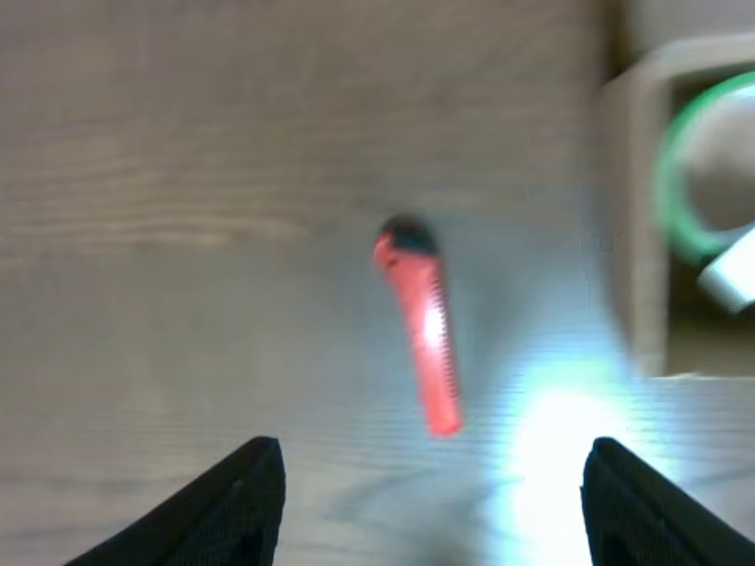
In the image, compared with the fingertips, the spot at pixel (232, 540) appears lower.
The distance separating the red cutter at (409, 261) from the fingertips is 228 millimeters.
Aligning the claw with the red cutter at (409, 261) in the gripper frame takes 11 millimeters to the left and 56 millimeters down.
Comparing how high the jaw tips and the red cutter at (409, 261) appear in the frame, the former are lower.
